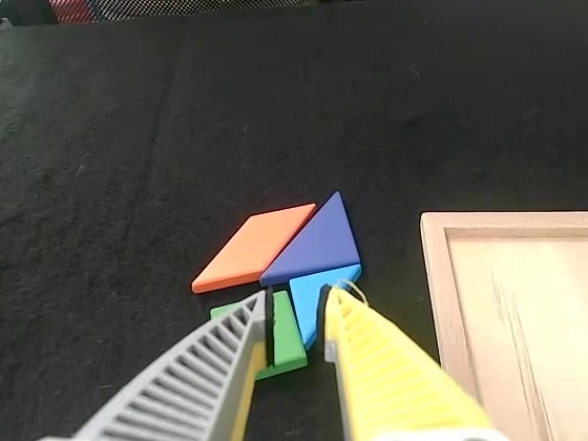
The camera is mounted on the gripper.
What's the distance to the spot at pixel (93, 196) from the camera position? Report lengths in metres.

Approximately 0.266 m.

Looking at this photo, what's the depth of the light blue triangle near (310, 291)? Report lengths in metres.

Approximately 0.208 m.

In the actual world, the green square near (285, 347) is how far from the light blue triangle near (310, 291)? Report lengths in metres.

Approximately 0.029 m.

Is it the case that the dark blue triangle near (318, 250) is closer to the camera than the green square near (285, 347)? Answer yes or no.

No.

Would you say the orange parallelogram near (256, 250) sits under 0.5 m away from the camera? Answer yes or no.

Yes.

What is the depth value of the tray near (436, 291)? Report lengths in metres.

Approximately 0.210 m.

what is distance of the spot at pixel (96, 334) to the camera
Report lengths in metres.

Approximately 0.211 m.

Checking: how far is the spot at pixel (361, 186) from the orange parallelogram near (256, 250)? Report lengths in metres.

Approximately 0.072 m.

